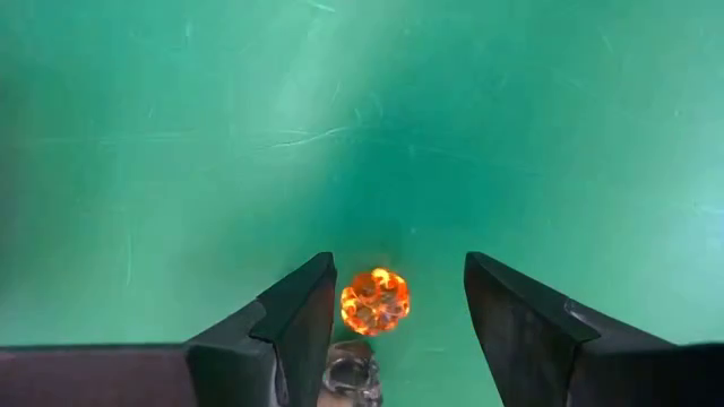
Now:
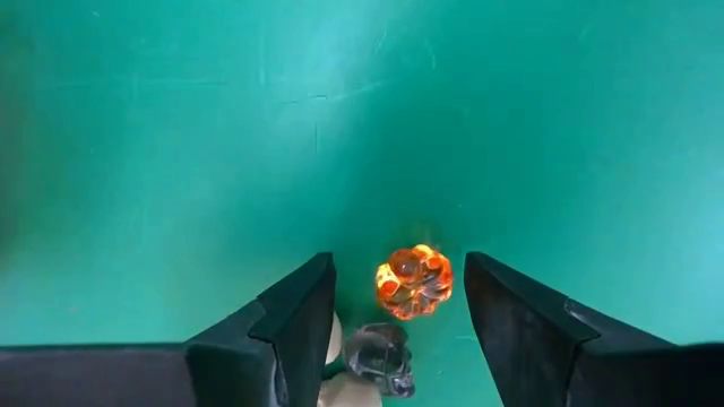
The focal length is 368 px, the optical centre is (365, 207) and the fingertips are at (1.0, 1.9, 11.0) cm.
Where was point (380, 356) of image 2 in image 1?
[350, 371]
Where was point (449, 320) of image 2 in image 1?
[410, 334]
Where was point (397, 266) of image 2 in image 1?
[359, 288]
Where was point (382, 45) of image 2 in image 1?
[336, 98]
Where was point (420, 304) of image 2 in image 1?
[382, 321]
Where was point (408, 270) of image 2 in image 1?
[368, 291]
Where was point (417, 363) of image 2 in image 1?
[384, 376]
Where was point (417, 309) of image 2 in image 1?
[380, 326]
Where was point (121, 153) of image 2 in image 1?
[106, 198]
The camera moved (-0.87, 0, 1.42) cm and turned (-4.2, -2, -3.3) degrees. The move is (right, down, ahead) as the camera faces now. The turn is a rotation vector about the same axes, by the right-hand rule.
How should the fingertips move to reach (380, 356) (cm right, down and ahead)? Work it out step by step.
Same point in image 1: (350, 371)
Lens distortion: small
With the camera's turn undone = (350, 371) rotated by (4.2, 2, 3.3) degrees = (355, 339)
Disparity in x = 355 - 380 = -25 px
Pixels from centre = 355 - 365 = -10 px
Depth = (focal length · move right - pixels from centre · move ahead) / disparity = (368 · (-0.87) - (-10) · 1.42) / (-25) = (-320.16 - (-14.2)) / (-25) = -305.96 / (-25) = 12.2 cm
Right of the camera = (x - centre x) · depth / focal length = (380 - 365) · 12.2 / 368 = 0.5 cm
Down from the camera = (y - centre y) · depth / focal length = (356 - 207) · 12.2 / 368 = 4.9 cm
Offset = (right, down, depth) - fingertips = (0.5, 4.9, 12.2) - (1.0, 1.9, 11.0) = (-0.5, 3.0, 1.2) cm
Would the fingertips close on that exact spot? no
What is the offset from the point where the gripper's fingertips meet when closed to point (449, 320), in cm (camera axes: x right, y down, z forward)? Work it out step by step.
Same point in image 1: (410, 334)
Lens distortion: small
With the camera's turn undone = (410, 334) rotated by (4.2, 2, 3.3) degrees = (415, 308)
Disparity in x = 415 - 449 = -34 px
Pixels from centre = 415 - 365 = 50 px
Depth = (focal length · move right - pixels from centre · move ahead) / disparity = (368 · (-0.87) - 50 · 1.42) / (-34) = (-320.16 - 71) / (-34) = -391.16 / (-34) = 11.5 cm
Right of the camera = (x - centre x) · depth / focal length = (449 - 365) · 11.5 / 368 = 2.6 cm
Down from the camera = (y - centre y) · depth / focal length = (320 - 207) · 11.5 / 368 = 3.5 cm
Offset = (right, down, depth) - fingertips = (2.6, 3.5, 11.5) - (1.0, 1.9, 11.0) = (1.6, 1.6, 0.5) cm
Would the fingertips close on that exact spot? maybe
